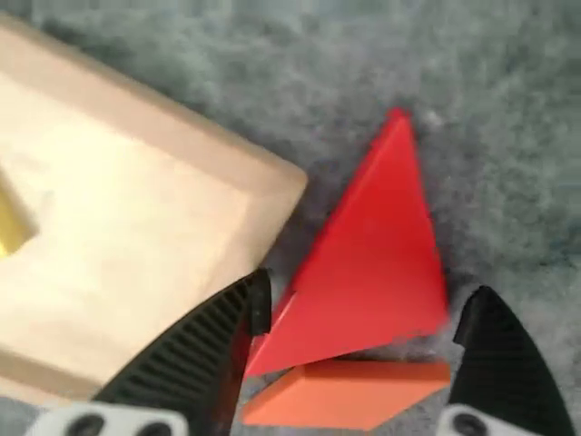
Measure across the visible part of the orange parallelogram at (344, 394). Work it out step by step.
Physical size ≈ 5.9 cm
Opposite edges: (258, 392), (425, 397)
Size in pixels = √((425 - 258)² + (397 - 392)²) = 167 px
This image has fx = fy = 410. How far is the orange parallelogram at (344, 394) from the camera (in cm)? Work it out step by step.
Distance from the camera = focal length × physical size / size in pixels = 410 × 5.9 / 167 = 14.5 cm
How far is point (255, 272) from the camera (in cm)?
11.6
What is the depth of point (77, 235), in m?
0.123
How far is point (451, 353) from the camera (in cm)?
14.0
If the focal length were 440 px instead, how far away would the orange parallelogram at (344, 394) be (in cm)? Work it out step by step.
Distance from the camera = focal length × physical size / size in pixels = 440 × 5.9 / 167 = 15.5 cm
